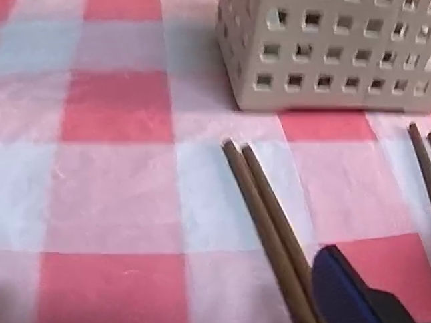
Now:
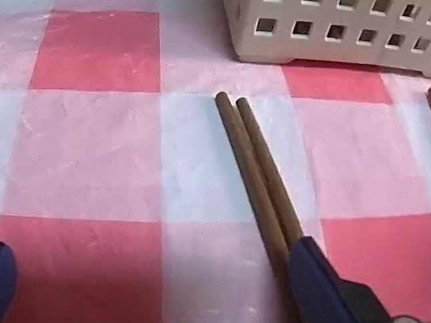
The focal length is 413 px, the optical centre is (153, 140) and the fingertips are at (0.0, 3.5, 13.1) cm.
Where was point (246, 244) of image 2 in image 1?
[256, 267]
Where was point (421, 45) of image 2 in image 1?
[400, 86]
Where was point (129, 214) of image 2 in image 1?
[156, 248]
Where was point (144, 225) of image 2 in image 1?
[170, 256]
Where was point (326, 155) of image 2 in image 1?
[321, 189]
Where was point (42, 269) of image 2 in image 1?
[83, 295]
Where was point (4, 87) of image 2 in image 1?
[36, 141]
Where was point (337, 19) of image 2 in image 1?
[325, 70]
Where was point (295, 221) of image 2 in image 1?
[298, 247]
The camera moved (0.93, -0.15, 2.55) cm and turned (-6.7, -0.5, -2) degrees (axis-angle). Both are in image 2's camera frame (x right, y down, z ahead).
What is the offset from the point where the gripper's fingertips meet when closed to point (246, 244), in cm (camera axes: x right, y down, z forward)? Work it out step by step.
In image 1: (256, 267)
Lens distortion: too large to triangulate
Depth: about 13.2 cm
Right of the camera: about 3.1 cm
Down from the camera: about 3.5 cm
From the fingertips = (right, down, depth) - fingertips = (3.1, 3.5, 13.2) - (0.0, 3.5, 13.1) = (3.1, 0.0, 0.1) cm
Between the fingers? maybe
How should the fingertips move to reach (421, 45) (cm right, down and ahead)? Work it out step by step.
In image 1: (400, 86)
Lens distortion: too large to triangulate
Depth: about 17.2 cm
Right of the camera: about 13.5 cm
Down from the camera: about -4.8 cm
From the fingertips = (right, down, depth) - fingertips = (13.5, -4.8, 17.2) - (0.0, 3.5, 13.1) = (13.5, -8.3, 4.1) cm
Between the fingers? no
